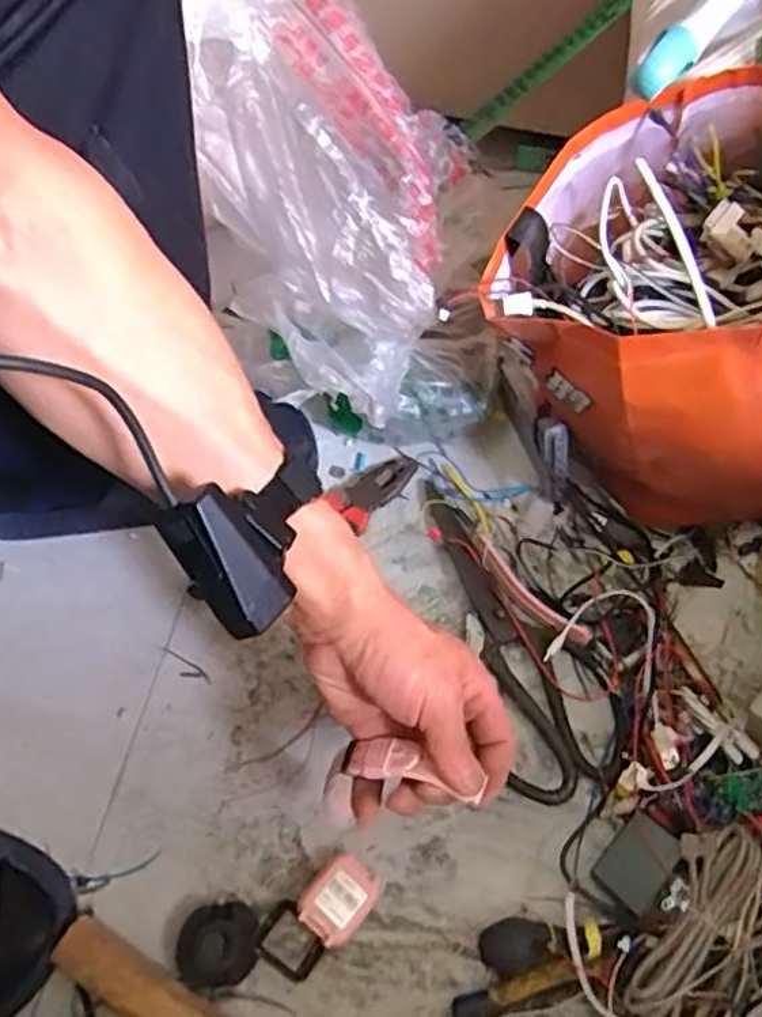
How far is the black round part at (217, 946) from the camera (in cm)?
47.3
